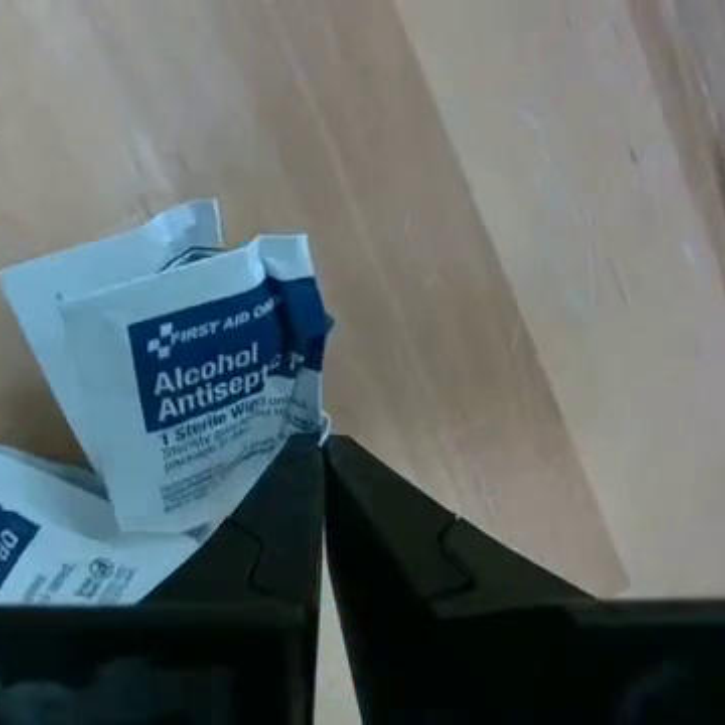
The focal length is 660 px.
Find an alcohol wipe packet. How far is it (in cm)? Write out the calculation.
Location: (192, 329)
Edge pixels: (66, 411), (327, 317)
Size in the image = √((327 - 66)² + (411 - 317)²) = 277 px
Real size ≈ 4.6 cm
Depth = focal length · real size / size in the image = 660 · 4.6 / 277 = 11.0 cm
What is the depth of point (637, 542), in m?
0.122
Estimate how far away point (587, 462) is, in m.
0.119
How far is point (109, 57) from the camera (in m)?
0.102
